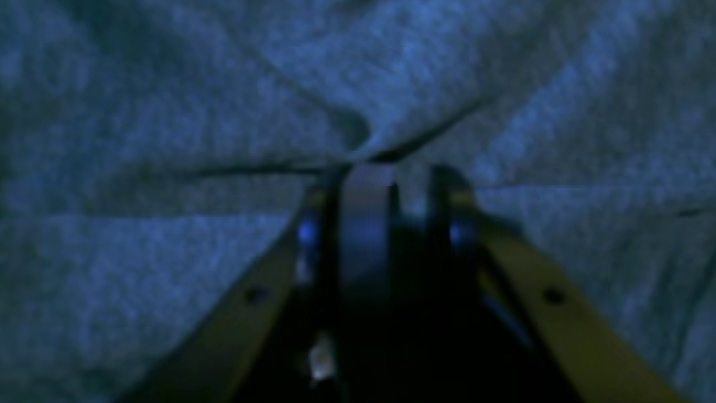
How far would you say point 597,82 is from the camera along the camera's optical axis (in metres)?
0.12

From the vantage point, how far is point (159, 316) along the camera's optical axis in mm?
122

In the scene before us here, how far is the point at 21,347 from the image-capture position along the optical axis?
12.2 centimetres

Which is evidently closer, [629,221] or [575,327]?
[575,327]

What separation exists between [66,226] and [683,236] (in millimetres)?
130

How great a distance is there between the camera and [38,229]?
0.414 ft

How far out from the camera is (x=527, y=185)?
12.2 centimetres

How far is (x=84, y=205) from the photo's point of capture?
0.13 m

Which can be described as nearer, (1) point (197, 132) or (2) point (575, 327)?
(2) point (575, 327)

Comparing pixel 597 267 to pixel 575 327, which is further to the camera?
pixel 597 267

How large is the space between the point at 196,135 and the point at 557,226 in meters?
0.08

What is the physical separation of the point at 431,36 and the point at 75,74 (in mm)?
74

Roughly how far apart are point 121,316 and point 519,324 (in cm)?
8.1

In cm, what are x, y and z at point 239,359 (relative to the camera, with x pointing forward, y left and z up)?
(7.2, 1.4, -1.9)

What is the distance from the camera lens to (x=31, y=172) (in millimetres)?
129

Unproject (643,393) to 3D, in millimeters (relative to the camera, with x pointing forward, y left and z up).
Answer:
(62, -31, -21)

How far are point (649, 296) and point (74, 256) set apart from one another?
120 millimetres

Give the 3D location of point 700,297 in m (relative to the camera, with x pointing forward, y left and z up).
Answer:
(0.128, -0.076, -0.021)

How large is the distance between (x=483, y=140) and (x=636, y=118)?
1.31 inches

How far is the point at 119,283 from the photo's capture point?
0.12m

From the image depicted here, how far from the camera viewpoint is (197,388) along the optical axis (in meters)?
0.07
